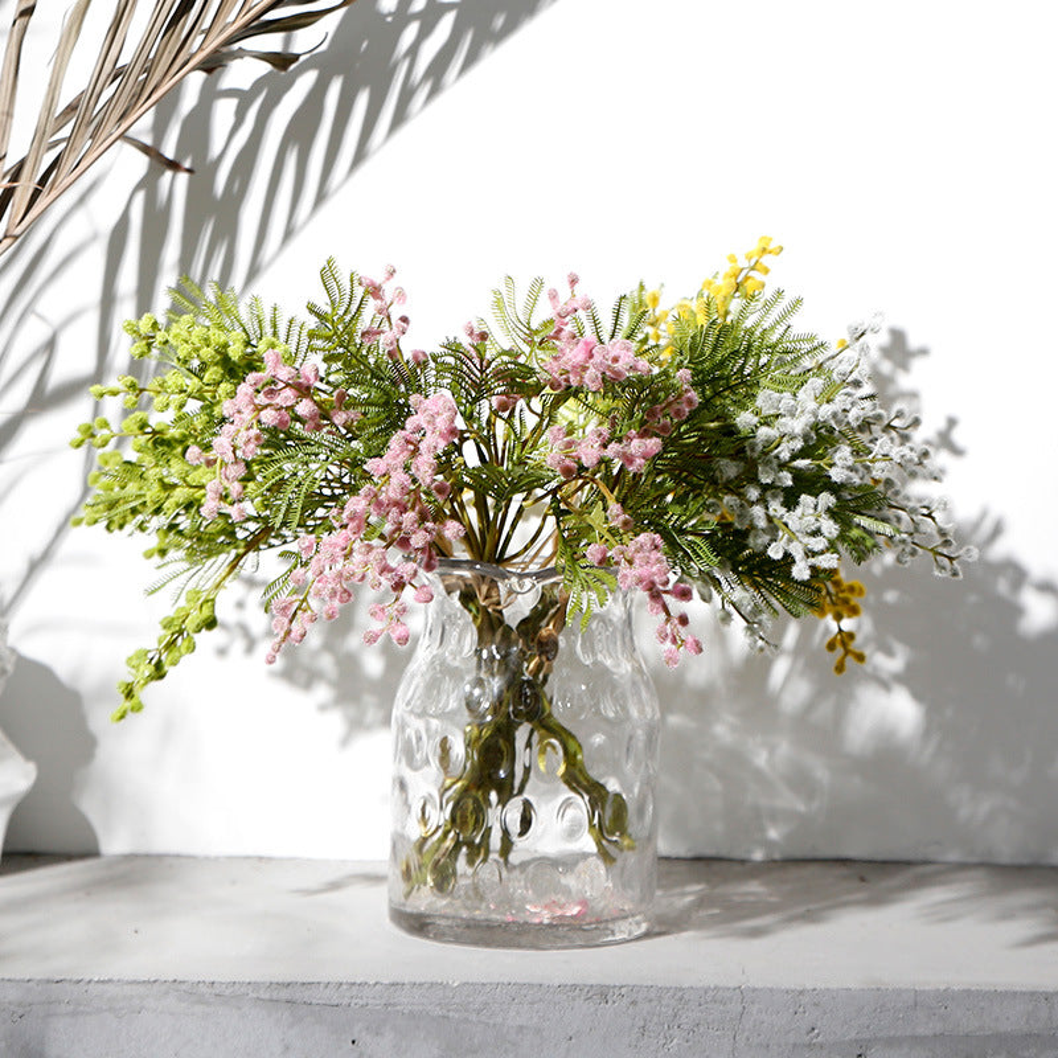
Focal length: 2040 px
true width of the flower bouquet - 43.5 cm.
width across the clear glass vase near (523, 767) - 13.6 cm.
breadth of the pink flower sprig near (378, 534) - 5.3 cm.
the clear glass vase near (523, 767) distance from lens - 106.3 cm.
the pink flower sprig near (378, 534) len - 15.1 cm.
